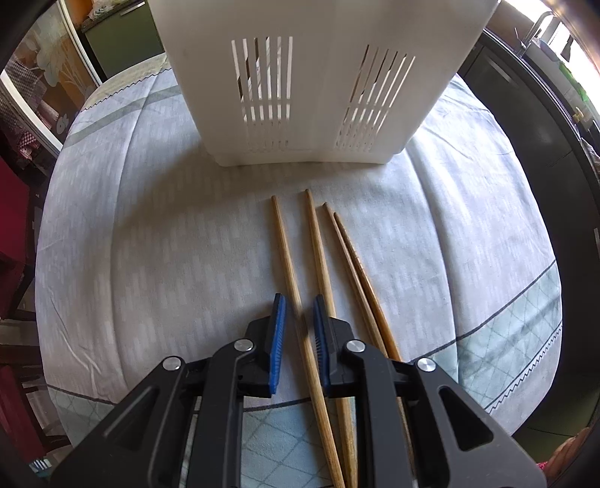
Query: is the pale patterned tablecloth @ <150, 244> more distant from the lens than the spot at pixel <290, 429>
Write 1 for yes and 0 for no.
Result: 1
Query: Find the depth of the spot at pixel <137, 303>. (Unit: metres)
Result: 0.124 metres
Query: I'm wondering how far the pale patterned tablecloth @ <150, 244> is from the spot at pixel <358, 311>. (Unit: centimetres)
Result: 14.3 centimetres
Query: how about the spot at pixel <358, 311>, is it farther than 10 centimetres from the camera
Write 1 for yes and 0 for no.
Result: 1
